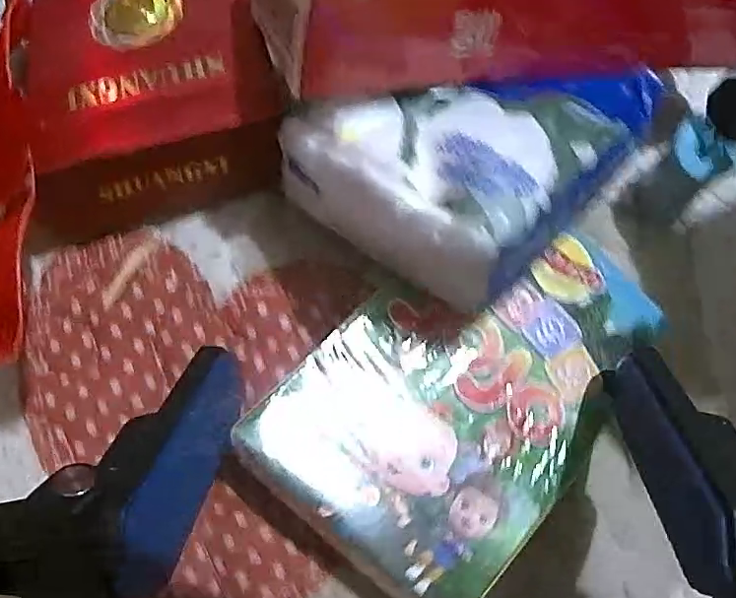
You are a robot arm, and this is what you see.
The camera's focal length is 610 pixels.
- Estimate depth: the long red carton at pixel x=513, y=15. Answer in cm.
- 10.2 centimetres.
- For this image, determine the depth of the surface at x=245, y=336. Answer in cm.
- 12.9 centimetres.
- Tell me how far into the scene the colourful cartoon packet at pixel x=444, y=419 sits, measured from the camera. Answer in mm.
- 108 millimetres.
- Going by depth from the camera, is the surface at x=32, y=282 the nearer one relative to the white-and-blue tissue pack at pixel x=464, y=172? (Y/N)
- N.
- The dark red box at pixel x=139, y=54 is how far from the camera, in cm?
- 11.7 centimetres.
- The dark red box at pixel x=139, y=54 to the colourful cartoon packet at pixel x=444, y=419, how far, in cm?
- 9.7 centimetres.
